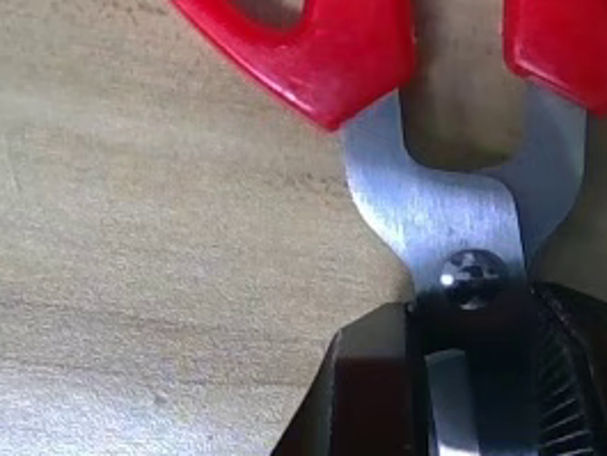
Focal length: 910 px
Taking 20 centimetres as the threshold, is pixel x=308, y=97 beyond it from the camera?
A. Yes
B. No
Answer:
B.
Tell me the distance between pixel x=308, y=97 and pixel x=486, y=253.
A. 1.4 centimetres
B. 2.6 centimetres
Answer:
B.
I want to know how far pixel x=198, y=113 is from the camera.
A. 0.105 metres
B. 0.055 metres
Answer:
A.
